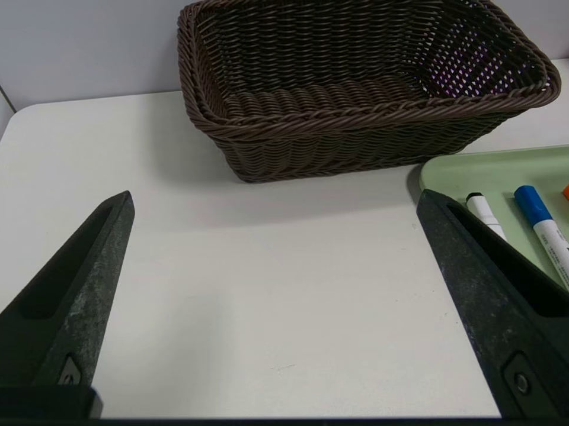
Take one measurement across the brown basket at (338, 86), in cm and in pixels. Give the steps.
Real size ~ 28.8 cm
Edge pixels: (182, 91), (559, 91)
Apparent size = 559 - 182 = 377 px
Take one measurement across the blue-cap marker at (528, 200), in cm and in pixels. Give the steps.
Real size ~ 3.4 cm
Edge pixels: (520, 186), (540, 220)
Apparent size = sqrt((540 - 520)**2 + (220 - 186)**2) = 39 px
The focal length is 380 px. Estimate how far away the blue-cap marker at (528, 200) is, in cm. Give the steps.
Distance from the camera = focal length * real size / apparent size = 380 * 3.4 / 39 = 33.1 cm
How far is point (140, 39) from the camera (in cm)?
41.5
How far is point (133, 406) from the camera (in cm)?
25.8
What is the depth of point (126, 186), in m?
0.377
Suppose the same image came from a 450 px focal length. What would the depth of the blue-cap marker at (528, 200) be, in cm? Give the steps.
Distance from the camera = focal length * real size / apparent size = 450 * 3.4 / 39 = 39.2 cm
